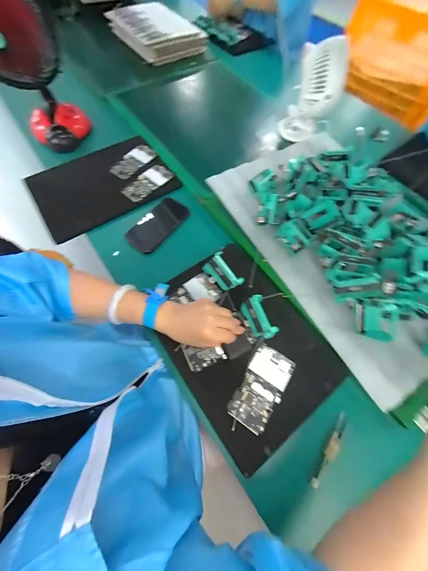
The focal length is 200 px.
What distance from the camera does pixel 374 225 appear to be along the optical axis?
395mm

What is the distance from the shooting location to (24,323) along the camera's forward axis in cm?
23.5

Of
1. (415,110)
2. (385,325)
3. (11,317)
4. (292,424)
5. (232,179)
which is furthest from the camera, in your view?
(415,110)

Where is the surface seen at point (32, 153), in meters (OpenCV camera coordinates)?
(-0.461, -0.334, 0.510)

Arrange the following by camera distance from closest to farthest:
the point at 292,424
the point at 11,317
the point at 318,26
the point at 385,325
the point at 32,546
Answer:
1. the point at 32,546
2. the point at 11,317
3. the point at 292,424
4. the point at 385,325
5. the point at 318,26

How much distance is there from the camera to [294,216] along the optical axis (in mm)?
456

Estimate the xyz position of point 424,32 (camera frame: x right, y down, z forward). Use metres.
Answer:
(0.867, -1.044, 0.830)

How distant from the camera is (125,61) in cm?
59.3

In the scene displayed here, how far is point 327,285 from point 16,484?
482mm

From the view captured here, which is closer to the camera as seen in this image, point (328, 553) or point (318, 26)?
point (328, 553)

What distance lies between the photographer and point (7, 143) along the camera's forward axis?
48.2 centimetres

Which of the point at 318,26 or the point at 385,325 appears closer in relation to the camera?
the point at 385,325

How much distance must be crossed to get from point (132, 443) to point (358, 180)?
654mm

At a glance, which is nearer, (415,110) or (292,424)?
(292,424)

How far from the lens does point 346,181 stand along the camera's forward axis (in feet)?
1.573

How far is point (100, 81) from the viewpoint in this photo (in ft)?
2.213

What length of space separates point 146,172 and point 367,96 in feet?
4.412

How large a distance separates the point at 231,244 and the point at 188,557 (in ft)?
1.443

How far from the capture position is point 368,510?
9.12 inches

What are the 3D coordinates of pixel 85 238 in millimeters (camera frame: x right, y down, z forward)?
(-286, -105, 447)

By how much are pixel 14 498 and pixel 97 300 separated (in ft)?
0.694

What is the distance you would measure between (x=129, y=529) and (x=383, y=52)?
1.680 metres

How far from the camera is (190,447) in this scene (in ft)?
1.085
